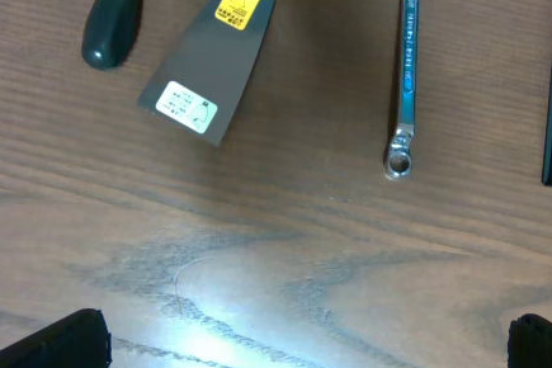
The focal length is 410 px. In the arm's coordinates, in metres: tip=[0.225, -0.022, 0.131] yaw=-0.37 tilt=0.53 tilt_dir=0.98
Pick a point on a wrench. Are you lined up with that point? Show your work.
Wrench: pixel (399, 151)
Going straight down, the gripper lands at: (278, 262)
Offset right in the image ≈ 0.068 m
Offset up in the image ≈ 0.064 m
Image right, in the arm's axes = (cos(yaw), sin(yaw)) = (cos(-0.37), sin(-0.37)) = (0.932, -0.362)
Image up, in the arm's axes = (-sin(yaw), cos(yaw)) = (0.362, 0.932)
Move = offset right · image right + offset up · image up = 0.068 · (0.932, -0.362) + 0.064 · (0.362, 0.932) = (0.087, 0.035) m
New position = tip + move = (0.225, -0.022) + (0.087, 0.035) = (0.312, 0.013) m
Length of the move = √(0.087² + 0.035²) = 0.094 m
Lined up (within 0.02 m)? 0.094 ≥ 0.02, so no
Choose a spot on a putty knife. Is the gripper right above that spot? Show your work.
Putty knife: pixel (196, 88)
Going straight down, the gripper lands at: (278, 262)
Offset right in the image ≈ -0.047 m
Offset up in the image ≈ 0.097 m
Image right, in the arm's axes = (cos(yaw), sin(yaw)) = (cos(-0.37), sin(-0.37)) = (0.932, -0.362)
Image up, in the arm's axes = (-sin(yaw), cos(yaw)) = (0.362, 0.932)
Move = offset right · image right + offset up · image up = -0.047 · (0.932, -0.362) + 0.097 · (0.362, 0.932) = (-0.009, 0.107) m
New position = tip + move = (0.225, -0.022) + (-0.009, 0.107) = (0.216, 0.085) m
Length of the move = √((-0.009)² + 0.107²) = 0.107 m
Lined up (within 0.02 m)? 0.107 ≥ 0.02, so no
